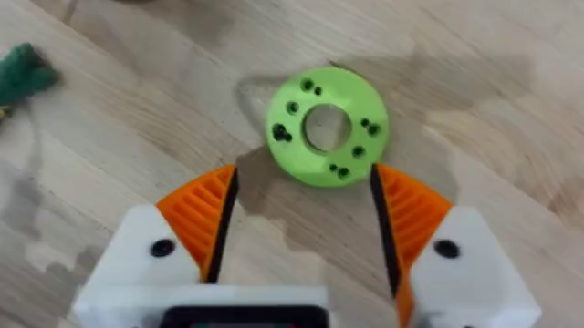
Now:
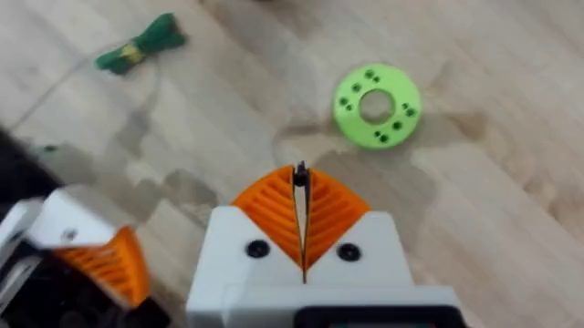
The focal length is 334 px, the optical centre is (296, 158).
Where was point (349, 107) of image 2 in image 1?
[288, 136]
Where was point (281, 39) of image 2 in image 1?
[182, 54]
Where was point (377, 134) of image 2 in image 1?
[333, 168]
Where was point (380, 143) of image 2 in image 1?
[340, 179]
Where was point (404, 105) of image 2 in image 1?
[363, 122]
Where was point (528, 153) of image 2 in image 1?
[551, 156]
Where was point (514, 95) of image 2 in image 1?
[519, 78]
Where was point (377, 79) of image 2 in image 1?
[319, 91]
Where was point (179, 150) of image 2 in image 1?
[85, 222]
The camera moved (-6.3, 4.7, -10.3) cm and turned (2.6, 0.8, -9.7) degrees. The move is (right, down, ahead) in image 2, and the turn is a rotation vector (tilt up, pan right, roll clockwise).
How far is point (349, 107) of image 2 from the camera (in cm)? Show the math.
In image 1: (288, 136)
Lens distortion: small
Without the rotation = (288, 136) rotated by (-2.6, -0.8, 9.7) degrees = (286, 150)
Parallax in x = 286 - 349 = -63 px
Pixels from centre = 286 - 296 = -10 px
Depth = (focal length * move right - pixels from centre * move ahead) / parallax = (334 * (-6.3) - (-10) * (-10.3)) / (-63) = (-2104.2 - 103) / (-63) = -2207.2 / (-63) = 35.0 cm
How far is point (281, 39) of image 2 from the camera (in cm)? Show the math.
In image 1: (182, 54)
Lens distortion: small
Without the rotation = (182, 54) rotated by (-2.6, -0.8, 9.7) degrees = (196, 52)
Parallax in x = 196 - 281 = -85 px
Pixels from centre = 196 - 296 = -100 px
Depth = (focal length * move right - pixels from centre * move ahead) / parallax = (334 * (-6.3) - (-100) * (-10.3)) / (-85) = (-2104.2 - 1030) / (-85) = -3134.2 / (-85) = 36.9 cm
